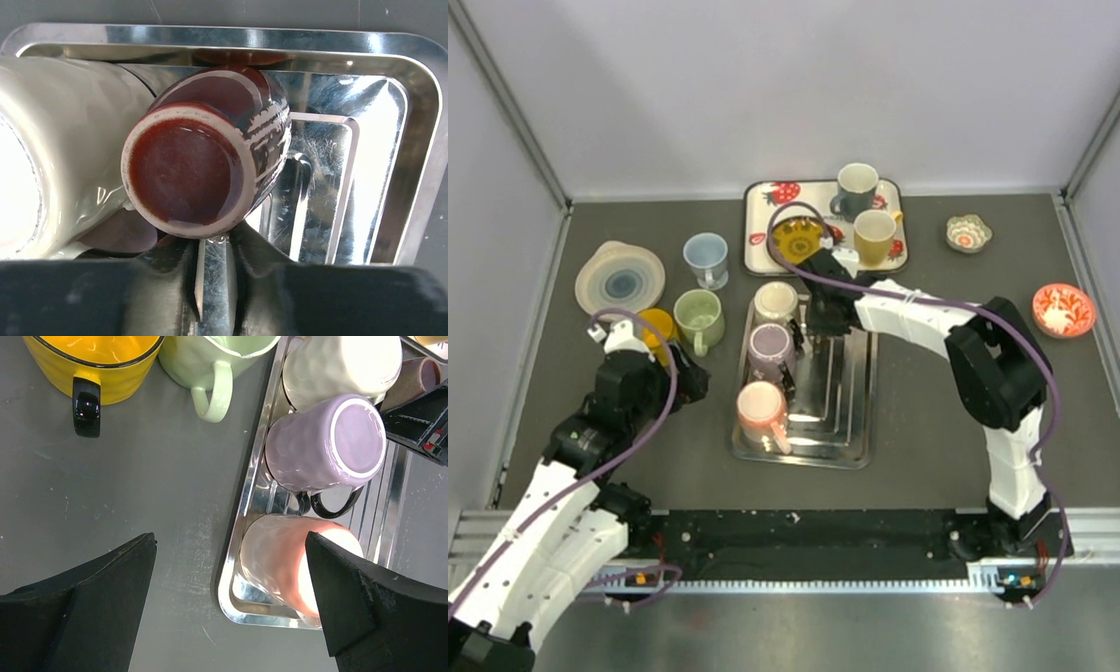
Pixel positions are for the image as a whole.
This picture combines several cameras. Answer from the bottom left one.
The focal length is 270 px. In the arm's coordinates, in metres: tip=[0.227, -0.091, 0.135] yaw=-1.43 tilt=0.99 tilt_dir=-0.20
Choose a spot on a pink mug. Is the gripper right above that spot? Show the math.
Pink mug: at (294, 563)
Spot straight below the gripper: (172, 529)
Gap right in the picture ≈ 0.074 m
Gap up in the picture ≈ -0.025 m
Picture right, in the arm's axes = (cos(yaw), sin(yaw)) = (cos(-1.43), sin(-1.43)) = (0.140, -0.990)
Picture up, in the arm's axes = (-sin(yaw), cos(yaw)) = (0.990, 0.140)
Move = gap right × picture right + gap up × picture up = 0.074 × (0.140, -0.990) + (-0.025) × (0.990, 0.140) = (-0.014, -0.077) m
New position = tip + move = (0.227, -0.091) + (-0.014, -0.077) = (0.213, -0.168) m
Distance to move = √((-0.014)² + (-0.077)²) = 0.078 m
Lined up (within 0.02 m)? 0.078 ≥ 0.02, so no
